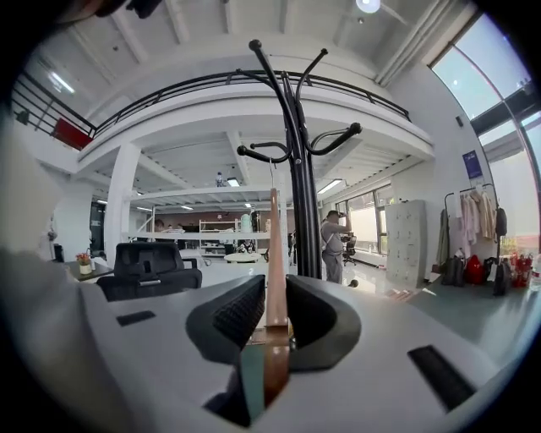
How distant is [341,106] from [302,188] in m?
1.873

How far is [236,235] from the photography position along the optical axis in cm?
109.2

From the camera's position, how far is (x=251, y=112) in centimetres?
116.2

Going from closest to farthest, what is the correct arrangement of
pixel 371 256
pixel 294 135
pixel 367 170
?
1. pixel 294 135
2. pixel 367 170
3. pixel 371 256

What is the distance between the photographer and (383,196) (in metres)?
3.262

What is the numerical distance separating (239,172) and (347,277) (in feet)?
13.288

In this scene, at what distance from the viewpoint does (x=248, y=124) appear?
51.17 inches

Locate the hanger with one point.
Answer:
(275, 246)

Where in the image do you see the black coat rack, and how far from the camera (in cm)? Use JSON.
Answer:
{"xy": [302, 194], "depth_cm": 25.3}

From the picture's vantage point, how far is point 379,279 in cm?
246.2

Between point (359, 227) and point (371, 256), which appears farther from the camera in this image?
point (359, 227)

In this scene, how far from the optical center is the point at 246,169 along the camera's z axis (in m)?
2.668

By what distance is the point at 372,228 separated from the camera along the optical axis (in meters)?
3.695

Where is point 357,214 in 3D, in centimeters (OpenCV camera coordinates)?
(328.6, -1.9, 437.5)

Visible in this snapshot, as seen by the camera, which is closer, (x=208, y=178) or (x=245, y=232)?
(x=245, y=232)

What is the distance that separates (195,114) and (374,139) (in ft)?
7.938

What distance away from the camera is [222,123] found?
1222 mm

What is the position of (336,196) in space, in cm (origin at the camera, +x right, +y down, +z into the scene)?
(250.3, -70.3, 456.5)

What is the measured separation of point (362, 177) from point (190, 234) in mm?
4642
